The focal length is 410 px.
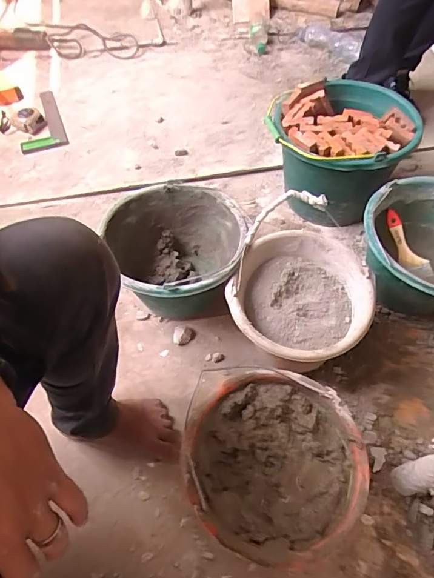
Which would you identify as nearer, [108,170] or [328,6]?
[108,170]

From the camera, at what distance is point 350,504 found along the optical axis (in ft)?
1.712

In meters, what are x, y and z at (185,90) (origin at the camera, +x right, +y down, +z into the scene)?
(-0.103, -0.644, 1.336)

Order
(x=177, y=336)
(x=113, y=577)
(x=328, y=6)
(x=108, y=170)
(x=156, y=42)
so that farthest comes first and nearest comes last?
(x=328, y=6)
(x=156, y=42)
(x=108, y=170)
(x=177, y=336)
(x=113, y=577)

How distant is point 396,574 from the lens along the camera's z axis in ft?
1.993

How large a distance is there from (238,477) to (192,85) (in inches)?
48.38

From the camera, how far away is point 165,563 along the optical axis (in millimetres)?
612

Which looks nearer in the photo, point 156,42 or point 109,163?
point 109,163

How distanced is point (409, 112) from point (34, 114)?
1020mm

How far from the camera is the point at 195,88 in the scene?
1.340 metres

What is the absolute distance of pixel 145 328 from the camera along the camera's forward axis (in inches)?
33.45

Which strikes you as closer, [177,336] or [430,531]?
[430,531]

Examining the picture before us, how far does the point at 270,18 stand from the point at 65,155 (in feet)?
3.580

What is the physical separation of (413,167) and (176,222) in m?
0.720

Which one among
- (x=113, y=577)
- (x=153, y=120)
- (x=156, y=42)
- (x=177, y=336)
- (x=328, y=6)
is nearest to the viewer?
(x=113, y=577)

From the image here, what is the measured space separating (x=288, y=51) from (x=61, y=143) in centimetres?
94.5

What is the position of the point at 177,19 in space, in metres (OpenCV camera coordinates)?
(-0.154, -1.063, 1.625)

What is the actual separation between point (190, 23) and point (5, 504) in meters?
1.786

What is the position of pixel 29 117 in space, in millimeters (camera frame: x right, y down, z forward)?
(-552, -504, 1212)

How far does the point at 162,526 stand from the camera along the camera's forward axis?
0.641 meters

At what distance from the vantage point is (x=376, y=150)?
806 millimetres

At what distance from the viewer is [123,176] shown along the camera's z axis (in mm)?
1111

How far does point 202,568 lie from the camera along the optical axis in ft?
1.996
